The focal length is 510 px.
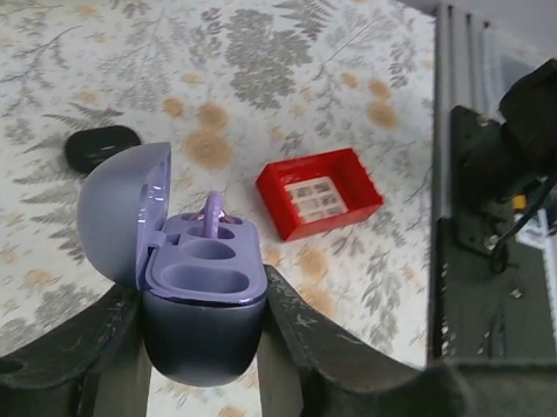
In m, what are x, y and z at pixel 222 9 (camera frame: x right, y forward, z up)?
(-0.066, 0.580, 0.230)

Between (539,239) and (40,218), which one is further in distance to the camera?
(539,239)

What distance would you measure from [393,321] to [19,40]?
1.409 feet

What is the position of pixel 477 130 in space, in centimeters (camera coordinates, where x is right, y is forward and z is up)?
(22.8, 61.9, 9.0)

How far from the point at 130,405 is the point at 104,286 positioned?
0.944ft

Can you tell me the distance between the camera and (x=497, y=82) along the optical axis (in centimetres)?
70.5

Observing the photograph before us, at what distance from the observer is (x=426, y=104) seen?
62.7 centimetres

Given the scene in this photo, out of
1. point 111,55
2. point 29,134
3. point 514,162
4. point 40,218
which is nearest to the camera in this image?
point 40,218

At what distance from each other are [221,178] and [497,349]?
11.51 inches

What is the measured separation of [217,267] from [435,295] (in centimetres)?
41.4

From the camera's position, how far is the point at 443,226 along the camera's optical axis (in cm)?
53.0

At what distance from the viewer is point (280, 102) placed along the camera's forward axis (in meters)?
0.538

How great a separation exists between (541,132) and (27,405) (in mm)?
508

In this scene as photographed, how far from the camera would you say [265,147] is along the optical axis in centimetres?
49.8

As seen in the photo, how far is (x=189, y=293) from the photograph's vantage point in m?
0.102

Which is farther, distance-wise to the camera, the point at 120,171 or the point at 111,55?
the point at 111,55

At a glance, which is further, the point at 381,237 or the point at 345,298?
the point at 381,237

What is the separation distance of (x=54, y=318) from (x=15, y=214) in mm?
89

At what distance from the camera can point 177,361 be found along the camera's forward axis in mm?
105

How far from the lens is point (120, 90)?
1.528 ft

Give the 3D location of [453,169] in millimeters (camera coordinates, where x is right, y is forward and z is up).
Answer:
(186, 575, 42)

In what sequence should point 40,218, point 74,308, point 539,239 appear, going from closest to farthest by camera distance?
point 74,308 < point 40,218 < point 539,239

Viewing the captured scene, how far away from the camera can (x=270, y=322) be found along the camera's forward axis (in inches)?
4.22
